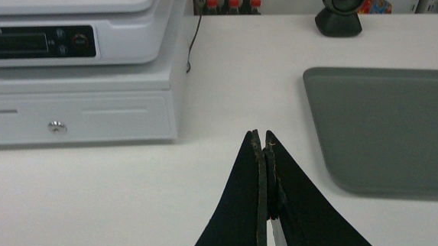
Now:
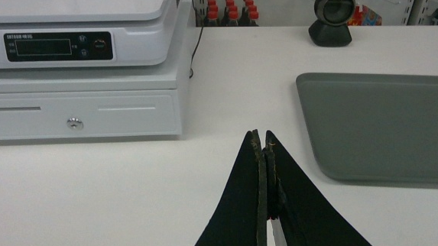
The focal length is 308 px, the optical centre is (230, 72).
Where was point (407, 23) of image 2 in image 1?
[415, 10]
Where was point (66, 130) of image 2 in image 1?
[47, 134]
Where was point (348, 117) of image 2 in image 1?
[361, 117]
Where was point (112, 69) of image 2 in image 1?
[96, 68]
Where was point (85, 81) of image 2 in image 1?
[65, 81]
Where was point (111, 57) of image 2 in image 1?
[94, 54]
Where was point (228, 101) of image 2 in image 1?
[229, 99]
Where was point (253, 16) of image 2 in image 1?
[255, 3]
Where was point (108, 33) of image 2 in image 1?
[90, 27]
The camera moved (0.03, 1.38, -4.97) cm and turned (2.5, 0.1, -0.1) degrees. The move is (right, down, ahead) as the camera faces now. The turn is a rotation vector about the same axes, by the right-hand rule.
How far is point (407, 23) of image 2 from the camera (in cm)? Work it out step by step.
Same point in image 1: (415, 10)
Lens distortion: small
Corrected for the turn = (415, 10) rotated by (-2.5, -0.1, 0.1) degrees = (413, 24)
Parallax in x = 413 - 407 = 6 px, too small to triangulate
Depth by eye ≈ 134.7 cm
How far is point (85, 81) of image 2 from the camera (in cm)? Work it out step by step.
Same point in image 1: (65, 81)
Lens distortion: small
Corrected for the turn = (65, 81) rotated by (-2.5, -0.1, 0.1) degrees = (64, 94)
Parallax in x = 64 - 85 = -21 px
Pixels from centre = 64 - 230 = -166 px
Depth = (focal length × move right - pixels from centre × move ahead) / parallax = (308 × 0.03 - (-166) × (-4.97)) / (-21) = (9.24 - 825.02) / (-21) = -815.78 / (-21) = 38.8 cm
